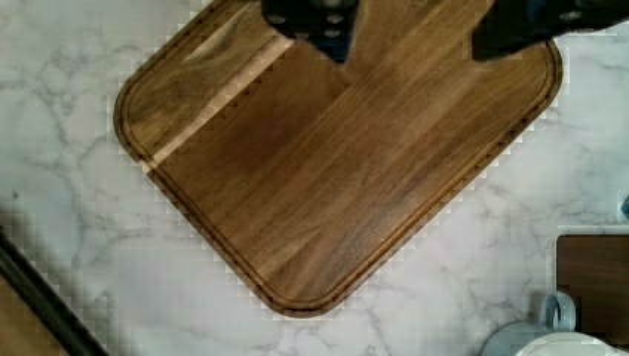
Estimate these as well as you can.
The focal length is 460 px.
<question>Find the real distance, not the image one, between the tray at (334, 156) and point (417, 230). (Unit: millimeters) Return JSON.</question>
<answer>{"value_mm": 109}</answer>
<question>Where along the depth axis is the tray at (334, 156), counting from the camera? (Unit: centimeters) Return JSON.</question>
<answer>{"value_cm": 45.4}</answer>
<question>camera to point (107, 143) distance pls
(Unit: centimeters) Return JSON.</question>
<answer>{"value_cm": 47.0}</answer>
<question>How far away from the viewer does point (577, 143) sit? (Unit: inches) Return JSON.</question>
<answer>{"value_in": 18.4}</answer>
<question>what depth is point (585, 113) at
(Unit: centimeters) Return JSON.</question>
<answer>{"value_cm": 46.9}</answer>
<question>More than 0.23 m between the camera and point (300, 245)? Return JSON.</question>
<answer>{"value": true}</answer>
